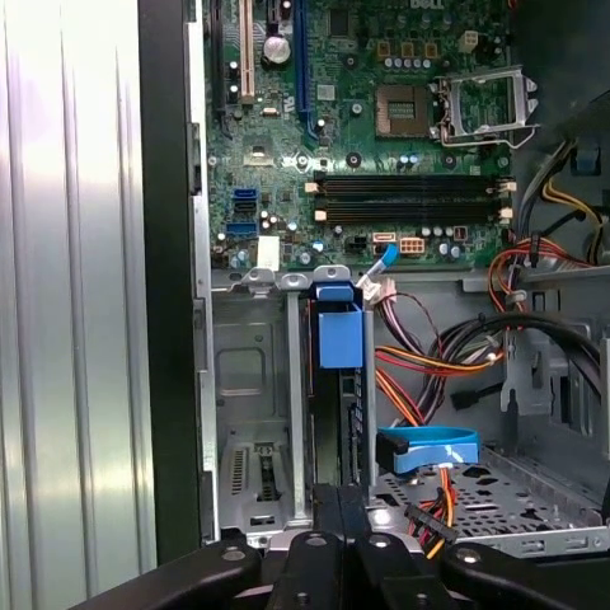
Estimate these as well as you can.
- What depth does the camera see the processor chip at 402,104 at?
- 38.0 centimeters
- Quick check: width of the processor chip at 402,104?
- 3.9 centimeters
